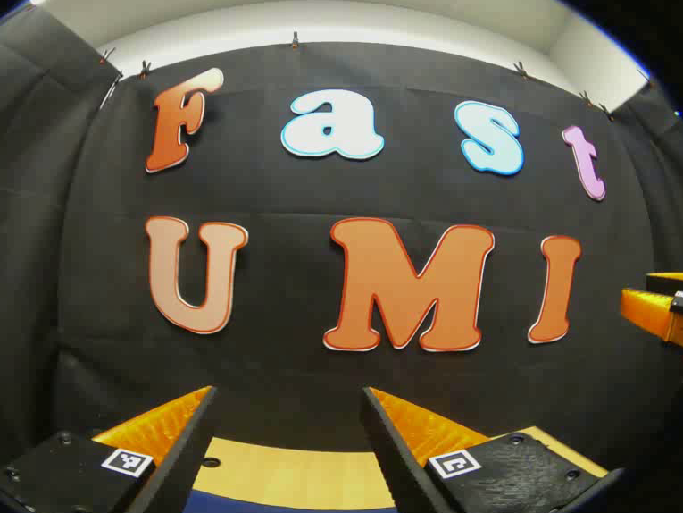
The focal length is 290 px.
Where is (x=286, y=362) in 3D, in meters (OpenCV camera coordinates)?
(-0.125, 0.286, 0.628)

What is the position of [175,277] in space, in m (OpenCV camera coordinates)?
(-0.404, 0.056, 0.613)

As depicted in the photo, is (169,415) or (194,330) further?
(194,330)

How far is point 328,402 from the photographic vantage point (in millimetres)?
635

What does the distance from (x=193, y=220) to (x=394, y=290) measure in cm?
51.1

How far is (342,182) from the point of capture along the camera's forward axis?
0.646 m

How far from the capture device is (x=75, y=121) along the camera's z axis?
1.907 ft

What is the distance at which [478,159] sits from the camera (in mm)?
598

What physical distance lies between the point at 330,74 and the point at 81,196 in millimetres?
867

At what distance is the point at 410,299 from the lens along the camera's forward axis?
0.601 meters

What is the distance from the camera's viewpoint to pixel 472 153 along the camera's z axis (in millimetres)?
600

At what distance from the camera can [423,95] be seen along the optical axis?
0.629 m

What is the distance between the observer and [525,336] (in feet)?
1.918

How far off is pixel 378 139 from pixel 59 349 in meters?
1.159

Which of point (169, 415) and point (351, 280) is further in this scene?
point (351, 280)

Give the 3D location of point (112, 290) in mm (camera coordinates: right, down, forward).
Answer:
(-621, 103, 595)

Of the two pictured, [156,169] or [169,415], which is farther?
[156,169]

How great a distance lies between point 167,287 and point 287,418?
19.93 inches

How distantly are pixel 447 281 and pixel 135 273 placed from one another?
2.549ft

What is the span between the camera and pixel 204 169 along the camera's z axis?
0.639m

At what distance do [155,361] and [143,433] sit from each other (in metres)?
0.731
